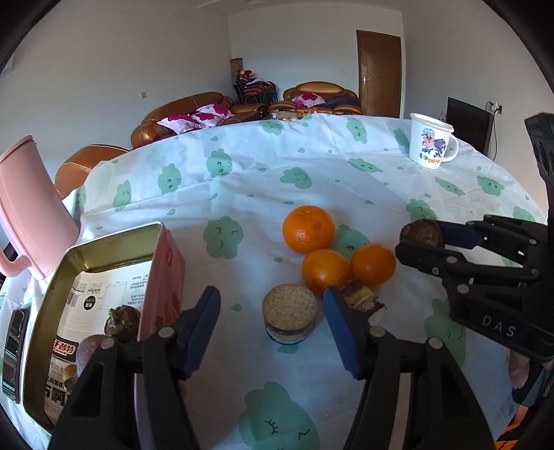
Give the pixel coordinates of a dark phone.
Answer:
(12, 349)

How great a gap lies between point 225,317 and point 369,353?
11.3cm

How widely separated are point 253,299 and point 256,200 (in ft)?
0.446

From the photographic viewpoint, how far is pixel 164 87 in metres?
2.173

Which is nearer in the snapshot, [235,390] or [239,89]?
[235,390]

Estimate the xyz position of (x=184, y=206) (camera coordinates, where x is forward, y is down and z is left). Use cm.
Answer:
(27.3, -4.2, 11.9)

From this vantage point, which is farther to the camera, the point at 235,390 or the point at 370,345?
the point at 235,390

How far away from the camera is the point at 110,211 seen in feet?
0.934

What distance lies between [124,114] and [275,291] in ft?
9.425

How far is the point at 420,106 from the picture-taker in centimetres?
243.5

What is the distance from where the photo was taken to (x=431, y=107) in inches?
84.05

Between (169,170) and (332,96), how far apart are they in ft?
12.020

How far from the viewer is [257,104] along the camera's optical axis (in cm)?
313.2

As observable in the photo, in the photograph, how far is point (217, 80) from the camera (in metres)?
3.085

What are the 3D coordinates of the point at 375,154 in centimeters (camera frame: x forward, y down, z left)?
(35.9, -16.2, -20.5)

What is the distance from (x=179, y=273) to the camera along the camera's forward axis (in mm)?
172

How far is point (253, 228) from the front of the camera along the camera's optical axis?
21.8 centimetres

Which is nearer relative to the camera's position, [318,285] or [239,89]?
[318,285]

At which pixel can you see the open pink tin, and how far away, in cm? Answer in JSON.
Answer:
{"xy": [162, 263], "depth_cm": 14.6}
